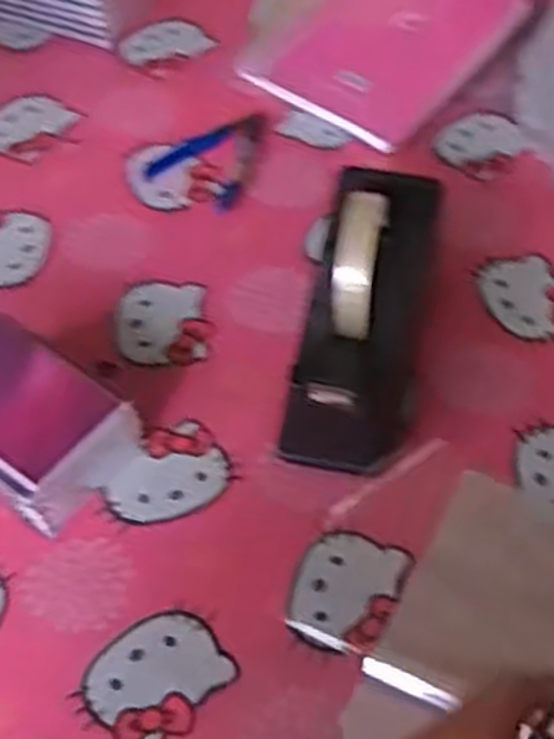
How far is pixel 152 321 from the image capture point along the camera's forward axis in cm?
77.7

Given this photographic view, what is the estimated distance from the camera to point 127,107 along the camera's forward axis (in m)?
0.931

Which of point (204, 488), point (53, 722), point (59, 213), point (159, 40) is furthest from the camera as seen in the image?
point (159, 40)

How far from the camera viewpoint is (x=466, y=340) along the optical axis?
0.742 metres

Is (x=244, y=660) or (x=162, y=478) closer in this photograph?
(x=244, y=660)

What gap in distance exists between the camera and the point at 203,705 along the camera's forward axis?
1.977 ft

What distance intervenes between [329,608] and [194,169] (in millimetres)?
414

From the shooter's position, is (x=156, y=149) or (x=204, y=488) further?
(x=156, y=149)

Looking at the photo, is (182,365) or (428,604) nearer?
(428,604)

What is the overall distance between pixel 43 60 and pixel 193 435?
0.459 m

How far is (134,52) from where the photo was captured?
0.980m

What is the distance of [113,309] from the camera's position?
794 mm

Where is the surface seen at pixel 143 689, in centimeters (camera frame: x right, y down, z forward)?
(-7.8, 18.9, 61.0)

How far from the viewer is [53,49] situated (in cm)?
99.8

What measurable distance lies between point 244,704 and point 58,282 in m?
0.371

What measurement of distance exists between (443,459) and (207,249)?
281mm

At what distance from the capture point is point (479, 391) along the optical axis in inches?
28.10

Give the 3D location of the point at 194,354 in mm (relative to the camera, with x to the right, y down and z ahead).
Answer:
(-59, -11, 761)

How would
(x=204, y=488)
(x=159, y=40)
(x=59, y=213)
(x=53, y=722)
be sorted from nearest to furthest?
1. (x=53, y=722)
2. (x=204, y=488)
3. (x=59, y=213)
4. (x=159, y=40)

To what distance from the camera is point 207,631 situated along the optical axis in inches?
24.67

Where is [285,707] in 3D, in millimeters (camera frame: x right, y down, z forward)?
(6, 198, 595)

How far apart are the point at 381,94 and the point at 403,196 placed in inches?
9.48

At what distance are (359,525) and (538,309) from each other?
0.753 ft
